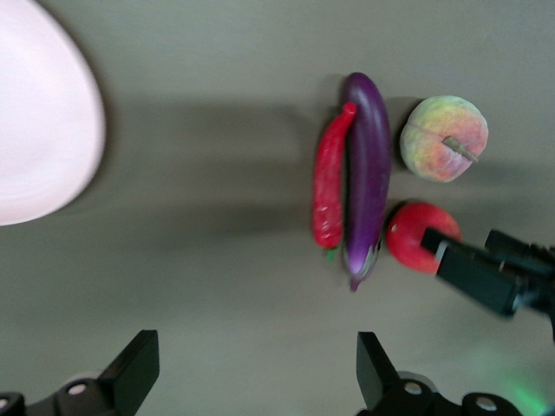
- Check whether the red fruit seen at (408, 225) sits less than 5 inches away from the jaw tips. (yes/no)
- No.
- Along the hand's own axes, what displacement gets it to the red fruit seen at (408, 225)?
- Right by 5.8 inches, then up by 1.2 inches, then forward by 7.9 inches.
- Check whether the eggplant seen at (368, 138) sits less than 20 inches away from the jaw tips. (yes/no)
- Yes.
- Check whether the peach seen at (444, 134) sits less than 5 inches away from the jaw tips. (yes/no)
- No.
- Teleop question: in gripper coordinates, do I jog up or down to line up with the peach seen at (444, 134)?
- Up.
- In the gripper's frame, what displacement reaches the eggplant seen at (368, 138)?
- Right by 3.7 inches, then up by 4.6 inches, then forward by 6.5 inches.
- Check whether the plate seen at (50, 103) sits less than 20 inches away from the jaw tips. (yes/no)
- Yes.
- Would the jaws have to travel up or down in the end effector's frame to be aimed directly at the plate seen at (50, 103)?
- Up.
